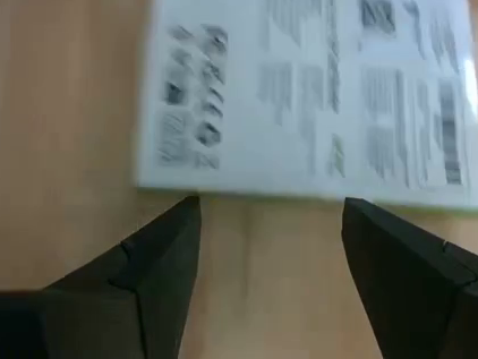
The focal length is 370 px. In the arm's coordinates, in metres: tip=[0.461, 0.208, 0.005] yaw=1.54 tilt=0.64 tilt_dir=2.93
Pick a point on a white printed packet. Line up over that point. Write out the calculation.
White printed packet: pixel (309, 102)
Where the gripper would land: (271, 222)
Error right in the image: about 0.007 m
Error up in the image: about 0.032 m
Image right, in the arm's axes = (cos(yaw), sin(yaw)) = (cos(1.54), sin(1.54)) = (0.031, 1.000)
Image up, in the arm's axes = (-sin(yaw), cos(yaw)) = (-1.000, 0.031)
Move = error right * image right + error up * image up = 0.007 * (0.031, 1.000) + 0.032 * (-1.000, 0.031) = (-0.032, 0.008) m
New position = tip + move = (0.461, 0.208) + (-0.032, 0.008) = (0.429, 0.216) m
Length of the move = sqrt((-0.032)^2 + 0.008^2) = 0.033 m
Already lined up (within 0.02 m)? 0.033 >= 0.02, so no
